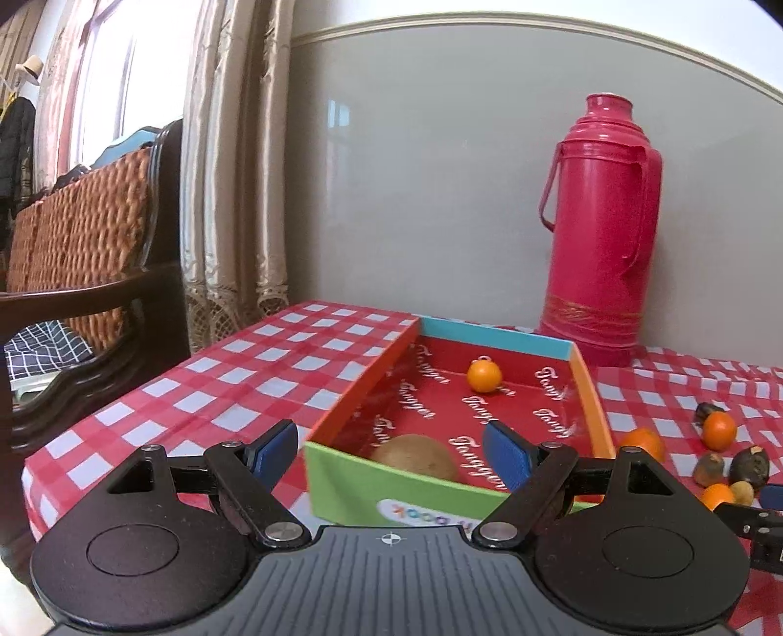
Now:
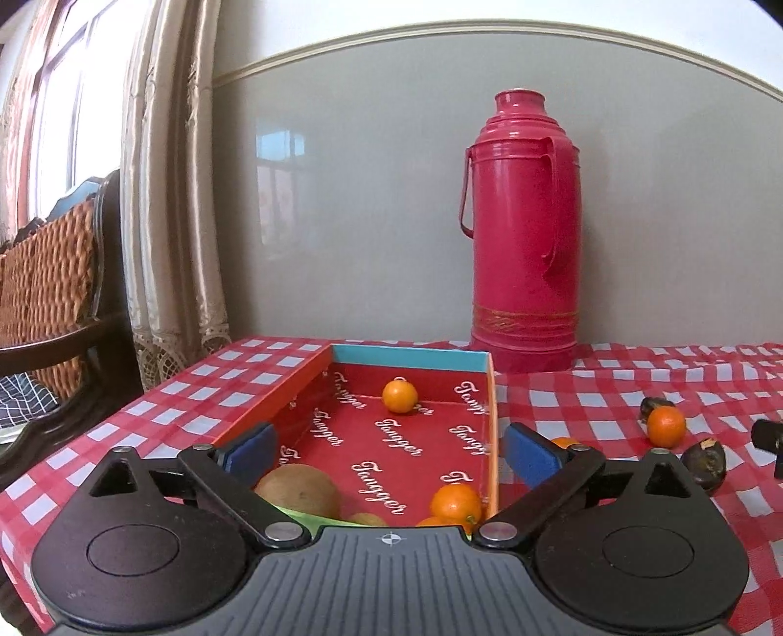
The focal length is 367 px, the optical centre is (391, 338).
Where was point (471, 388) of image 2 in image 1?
[551, 374]
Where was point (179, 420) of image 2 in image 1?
[249, 380]
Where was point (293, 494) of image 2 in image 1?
[423, 465]
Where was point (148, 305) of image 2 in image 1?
[206, 259]
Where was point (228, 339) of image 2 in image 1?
[286, 301]
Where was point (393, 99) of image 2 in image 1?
[479, 82]
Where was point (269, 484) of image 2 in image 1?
[391, 455]
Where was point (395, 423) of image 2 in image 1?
[482, 401]
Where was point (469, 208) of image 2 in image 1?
[553, 201]
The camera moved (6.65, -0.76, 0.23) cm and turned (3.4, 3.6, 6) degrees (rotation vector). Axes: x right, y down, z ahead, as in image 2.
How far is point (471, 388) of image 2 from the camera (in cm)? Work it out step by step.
In image 1: (551, 374)
Lens distortion: too large to triangulate
Estimated depth ≈ 35.9 cm
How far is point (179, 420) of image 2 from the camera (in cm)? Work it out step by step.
In image 1: (249, 380)
Lens distortion: too large to triangulate
Estimated depth ≈ 33.6 cm
